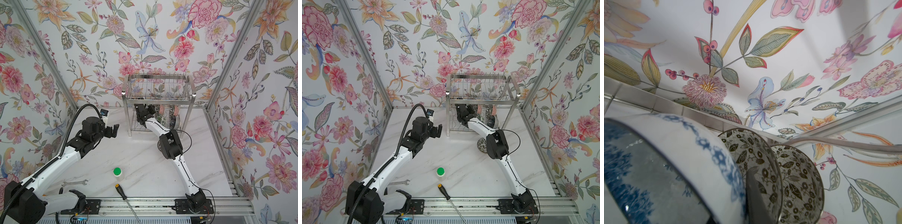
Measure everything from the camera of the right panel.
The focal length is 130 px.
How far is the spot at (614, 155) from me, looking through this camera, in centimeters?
8.4 centimeters

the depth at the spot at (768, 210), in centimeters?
15.0 centimeters

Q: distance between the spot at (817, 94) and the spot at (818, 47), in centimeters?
15.1 centimeters

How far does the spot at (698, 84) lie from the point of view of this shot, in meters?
0.232 meters

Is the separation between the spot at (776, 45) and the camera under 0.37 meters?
Yes

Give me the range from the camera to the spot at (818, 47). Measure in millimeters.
235 millimeters

